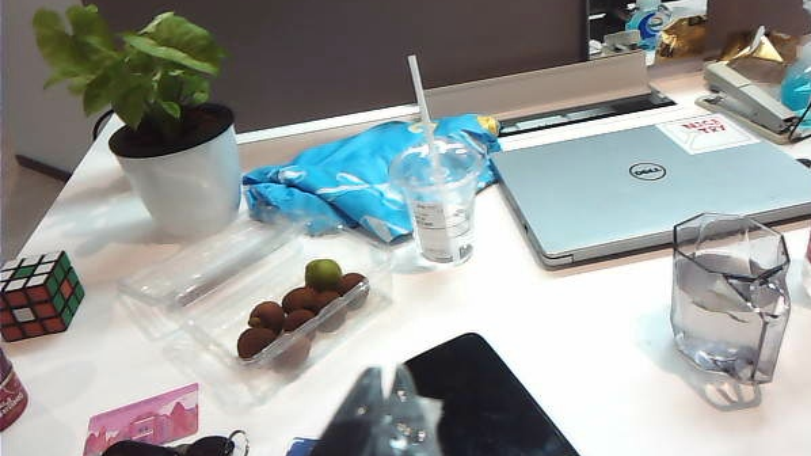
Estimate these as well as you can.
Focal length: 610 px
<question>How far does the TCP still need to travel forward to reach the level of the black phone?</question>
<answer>about 9.0 in</answer>
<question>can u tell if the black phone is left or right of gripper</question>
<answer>right</answer>
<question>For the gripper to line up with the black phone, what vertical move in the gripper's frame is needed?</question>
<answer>down by 12.4 in</answer>
